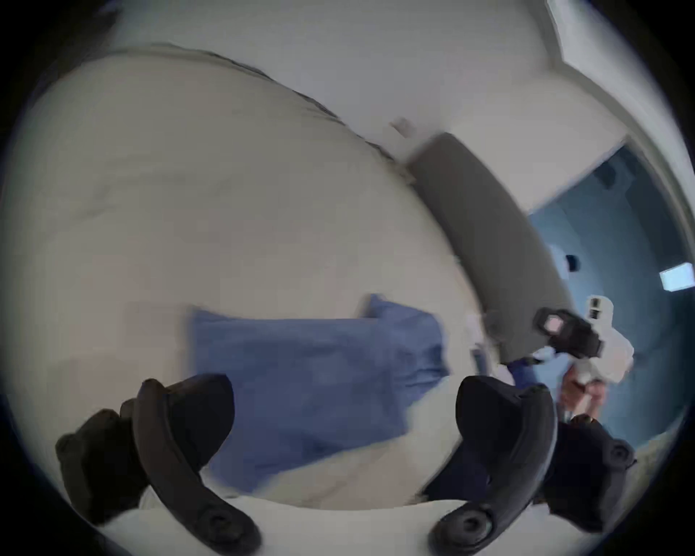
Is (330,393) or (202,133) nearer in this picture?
(330,393)

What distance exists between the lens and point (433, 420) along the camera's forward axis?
0.241 meters

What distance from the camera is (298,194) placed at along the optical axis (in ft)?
0.969

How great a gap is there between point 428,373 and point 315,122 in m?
0.737

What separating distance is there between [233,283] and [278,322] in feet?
0.185

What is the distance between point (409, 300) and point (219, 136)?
438mm

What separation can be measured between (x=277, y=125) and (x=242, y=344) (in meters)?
0.485

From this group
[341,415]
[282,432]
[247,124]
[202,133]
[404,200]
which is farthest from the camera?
[404,200]

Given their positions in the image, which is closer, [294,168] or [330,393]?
[330,393]

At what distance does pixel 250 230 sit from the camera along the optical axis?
213mm

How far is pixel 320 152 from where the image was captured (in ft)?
1.398

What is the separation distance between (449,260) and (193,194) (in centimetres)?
65.2

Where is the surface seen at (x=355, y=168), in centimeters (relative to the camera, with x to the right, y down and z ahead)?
(2.1, -29.4, 49.6)

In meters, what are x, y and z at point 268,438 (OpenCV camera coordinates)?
(-0.062, 0.126, 0.123)

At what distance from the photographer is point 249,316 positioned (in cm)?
17.0

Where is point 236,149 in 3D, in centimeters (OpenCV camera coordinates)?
(-18.1, -21.0, 26.0)

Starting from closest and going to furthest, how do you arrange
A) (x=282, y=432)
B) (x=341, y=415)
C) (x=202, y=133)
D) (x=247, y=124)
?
(x=282, y=432) < (x=341, y=415) < (x=202, y=133) < (x=247, y=124)

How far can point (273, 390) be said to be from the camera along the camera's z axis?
148 millimetres

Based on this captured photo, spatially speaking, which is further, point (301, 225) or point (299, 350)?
point (301, 225)

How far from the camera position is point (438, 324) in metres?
0.341

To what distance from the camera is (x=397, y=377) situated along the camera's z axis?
235mm

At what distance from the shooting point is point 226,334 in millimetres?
147

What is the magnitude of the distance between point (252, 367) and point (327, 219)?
0.236 meters
